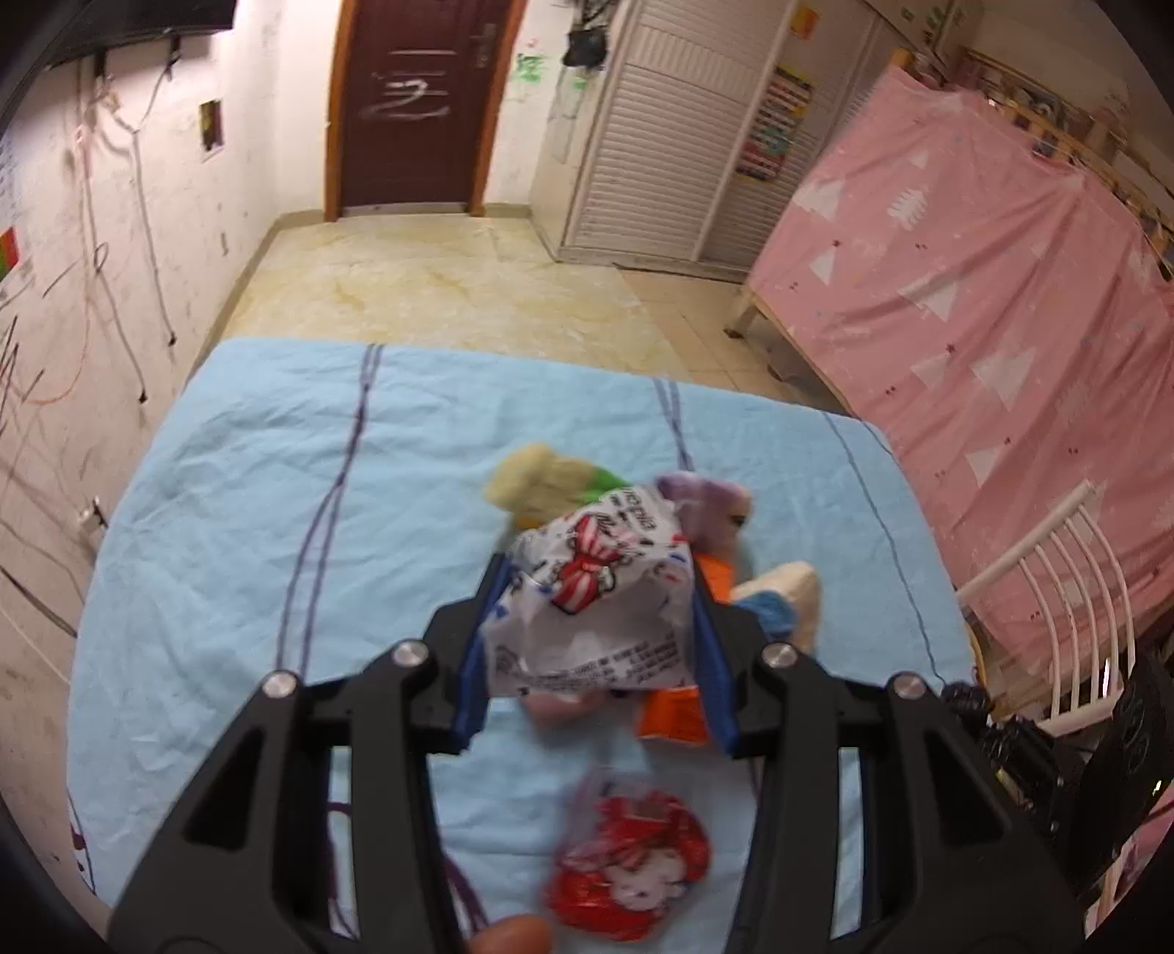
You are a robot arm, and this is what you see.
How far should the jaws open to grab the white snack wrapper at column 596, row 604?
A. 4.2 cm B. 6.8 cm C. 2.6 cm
A
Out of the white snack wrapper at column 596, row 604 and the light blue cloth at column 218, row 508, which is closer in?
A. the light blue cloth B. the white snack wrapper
B
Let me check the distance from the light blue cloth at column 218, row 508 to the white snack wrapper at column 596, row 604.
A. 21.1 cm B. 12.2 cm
A
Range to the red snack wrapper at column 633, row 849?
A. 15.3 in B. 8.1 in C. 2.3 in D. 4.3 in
D
